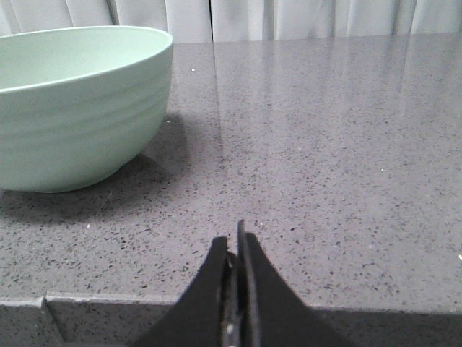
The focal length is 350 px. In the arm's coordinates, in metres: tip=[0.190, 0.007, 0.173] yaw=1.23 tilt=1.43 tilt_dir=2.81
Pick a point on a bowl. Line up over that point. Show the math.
Bowl: at (84, 90)
Going straight down, the gripper lands: below the image
Error right in the image ≈ -0.082 m
Error up in the image ≈ 0.108 m
Image right, in the arm's axes = (cos(yaw), sin(yaw)) = (cos(1.23), sin(1.23)) = (0.334, 0.942)
Image up, in the arm's axes = (-sin(yaw), cos(yaw)) = (-0.942, 0.334)
Move = error right × image right + error up × image up = -0.082 × (0.334, 0.942) + 0.108 × (-0.942, 0.334) = (-0.129, -0.041) m
Goal = tip + move = (0.190, 0.007) + (-0.129, -0.041) = (0.061, -0.034) m
Distance to move = √((-0.129)² + (-0.041)²) = 0.135 m
Already lined up (within 0.02 m)? 0.135 ≥ 0.02, so no
